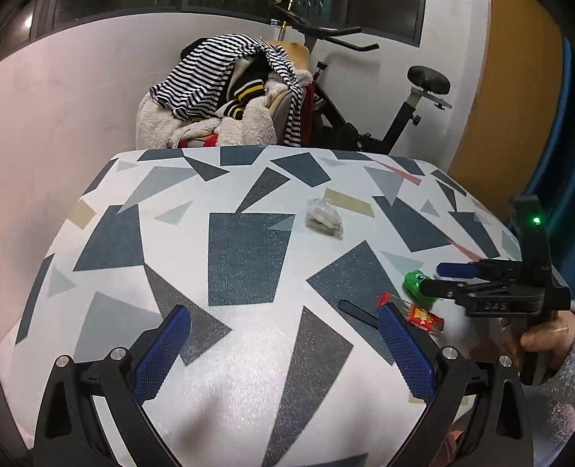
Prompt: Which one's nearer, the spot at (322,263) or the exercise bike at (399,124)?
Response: the spot at (322,263)

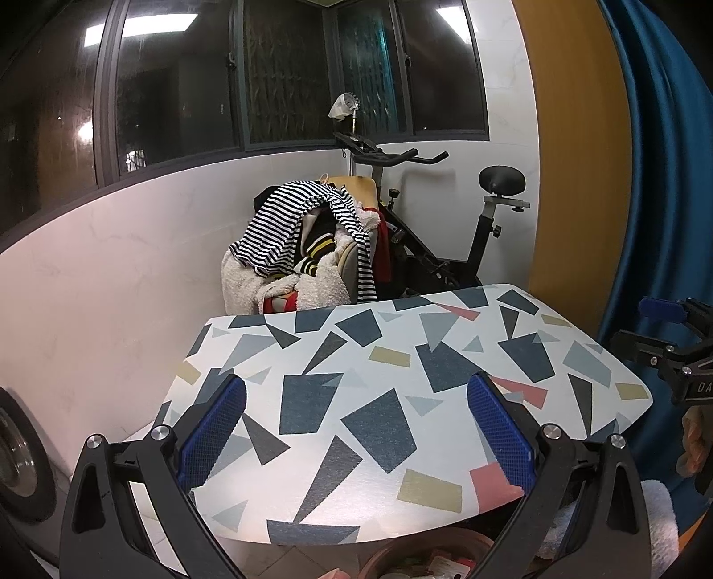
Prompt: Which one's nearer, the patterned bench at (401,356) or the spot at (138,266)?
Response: the patterned bench at (401,356)

